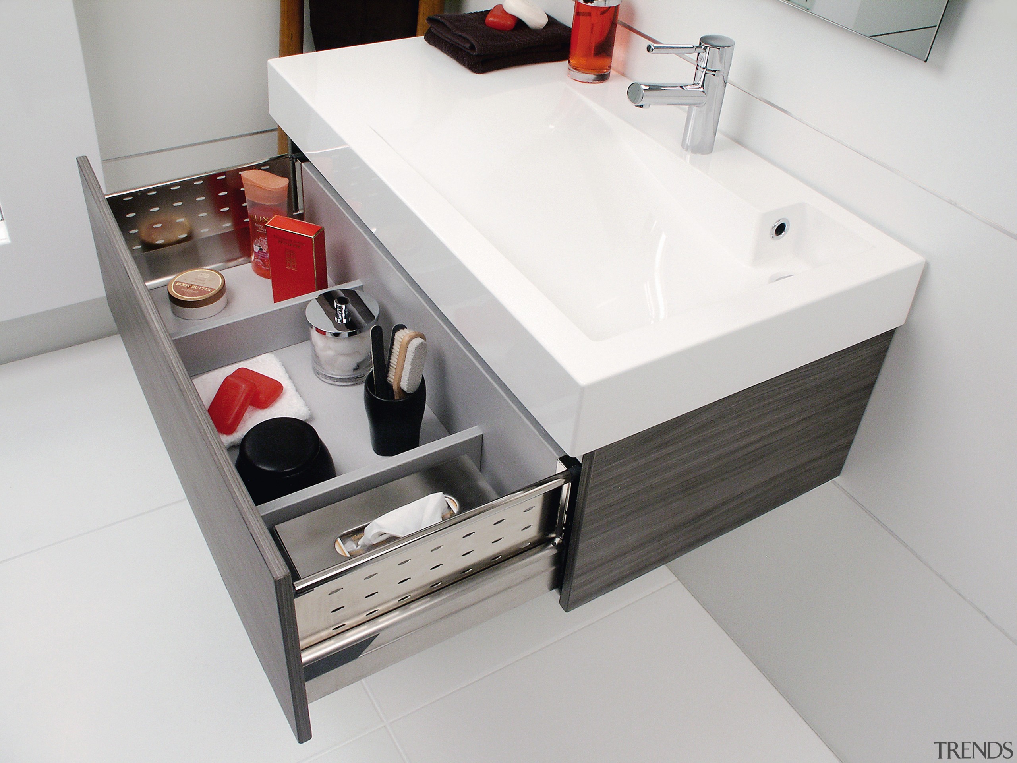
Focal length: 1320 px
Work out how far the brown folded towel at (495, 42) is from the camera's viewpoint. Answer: Looking through the camera, the brown folded towel at (495, 42) is about 1.81 meters away.
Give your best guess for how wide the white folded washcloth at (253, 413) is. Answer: In reality, the white folded washcloth at (253, 413) is 0.15 meters wide.
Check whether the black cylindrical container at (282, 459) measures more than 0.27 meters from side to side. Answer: No.
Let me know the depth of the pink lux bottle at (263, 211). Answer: From the lens, the pink lux bottle at (263, 211) is about 1.92 meters away.
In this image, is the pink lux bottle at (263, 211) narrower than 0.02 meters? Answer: No.
